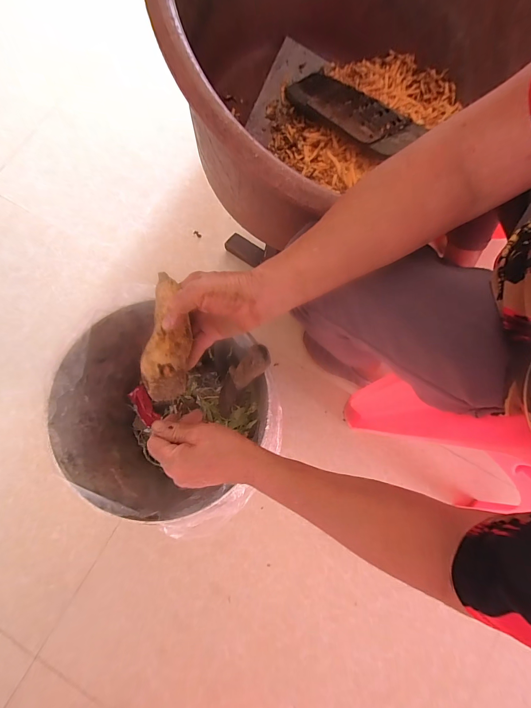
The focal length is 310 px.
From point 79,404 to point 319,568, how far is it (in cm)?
58.2

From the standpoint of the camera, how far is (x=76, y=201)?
887 mm

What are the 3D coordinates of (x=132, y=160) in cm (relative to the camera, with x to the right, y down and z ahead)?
(-37.8, -54.9, 92.1)

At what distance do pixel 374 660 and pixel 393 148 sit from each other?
0.956 m

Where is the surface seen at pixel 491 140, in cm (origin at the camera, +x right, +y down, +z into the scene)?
(16.6, -15.6, 23.5)

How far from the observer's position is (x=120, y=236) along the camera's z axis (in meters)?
0.862

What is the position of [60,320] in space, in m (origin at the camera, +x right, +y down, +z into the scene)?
(-0.510, -0.081, 0.792)

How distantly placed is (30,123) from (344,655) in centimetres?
159.5

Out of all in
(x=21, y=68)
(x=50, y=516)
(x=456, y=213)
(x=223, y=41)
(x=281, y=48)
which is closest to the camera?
(x=456, y=213)

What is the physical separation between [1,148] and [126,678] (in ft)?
4.481

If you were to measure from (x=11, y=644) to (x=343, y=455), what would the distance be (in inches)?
31.80

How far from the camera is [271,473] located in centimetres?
30.1

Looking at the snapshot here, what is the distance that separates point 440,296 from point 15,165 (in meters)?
1.168

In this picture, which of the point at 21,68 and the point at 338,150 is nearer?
the point at 338,150

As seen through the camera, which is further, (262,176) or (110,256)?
(110,256)

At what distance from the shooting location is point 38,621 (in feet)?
2.118

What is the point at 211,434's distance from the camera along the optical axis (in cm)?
31.2

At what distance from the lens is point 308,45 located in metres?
0.591

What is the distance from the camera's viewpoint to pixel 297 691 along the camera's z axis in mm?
614

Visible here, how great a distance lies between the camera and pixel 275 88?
578 millimetres

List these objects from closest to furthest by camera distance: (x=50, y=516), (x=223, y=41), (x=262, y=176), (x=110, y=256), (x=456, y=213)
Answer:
1. (x=456, y=213)
2. (x=262, y=176)
3. (x=223, y=41)
4. (x=50, y=516)
5. (x=110, y=256)

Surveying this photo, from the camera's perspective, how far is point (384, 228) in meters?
0.278

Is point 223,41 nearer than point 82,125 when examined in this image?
Yes
